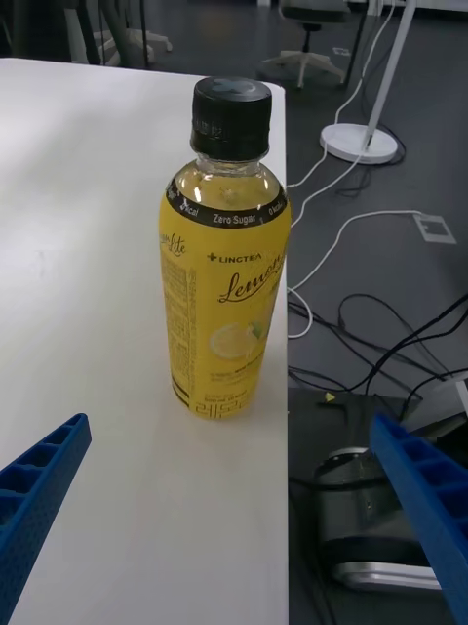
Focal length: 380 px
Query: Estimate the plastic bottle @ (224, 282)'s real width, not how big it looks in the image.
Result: 5.9 centimetres
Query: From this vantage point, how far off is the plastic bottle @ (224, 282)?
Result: 17.3 centimetres
